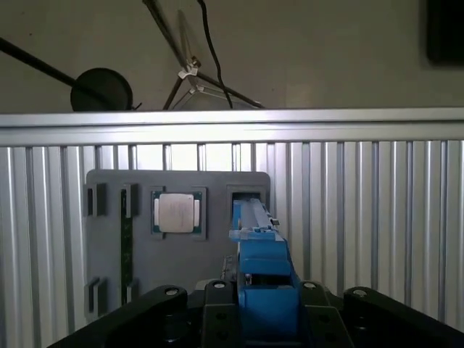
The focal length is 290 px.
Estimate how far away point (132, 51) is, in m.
1.118
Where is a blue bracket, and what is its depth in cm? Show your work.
Position in the image: (268, 282)
Endpoints: (237, 273), (292, 265)
Apparent span = √((292 − 237)² + (273 − 265)²) = 56 px
Actual span ≈ 2.3 cm
Distance from the camera = focal length × actual span / apparent span = 290 × 2.3 / 56 = 11.9 cm
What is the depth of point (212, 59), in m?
1.124
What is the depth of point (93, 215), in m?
0.304
